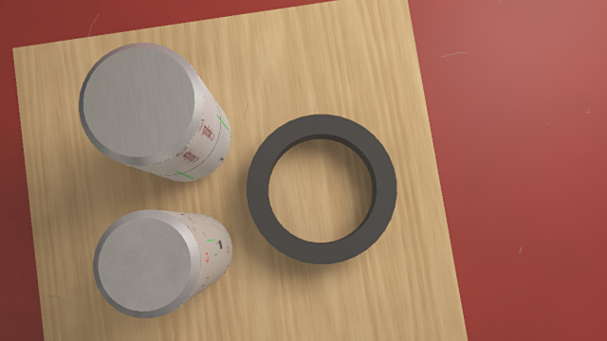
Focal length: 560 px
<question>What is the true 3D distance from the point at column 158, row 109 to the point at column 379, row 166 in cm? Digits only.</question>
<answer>16.2</answer>
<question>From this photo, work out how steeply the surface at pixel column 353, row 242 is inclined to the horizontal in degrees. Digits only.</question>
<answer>0</answer>
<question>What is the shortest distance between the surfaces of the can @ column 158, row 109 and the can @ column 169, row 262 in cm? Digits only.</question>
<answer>2.4</answer>
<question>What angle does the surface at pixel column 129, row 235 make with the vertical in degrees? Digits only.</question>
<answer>90</answer>
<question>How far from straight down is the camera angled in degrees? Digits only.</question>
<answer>5</answer>
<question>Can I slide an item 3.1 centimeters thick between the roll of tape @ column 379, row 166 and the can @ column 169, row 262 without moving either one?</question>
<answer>no</answer>
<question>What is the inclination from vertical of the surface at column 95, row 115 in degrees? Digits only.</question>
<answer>90</answer>
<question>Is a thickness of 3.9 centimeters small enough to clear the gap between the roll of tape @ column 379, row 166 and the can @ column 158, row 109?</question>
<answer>no</answer>
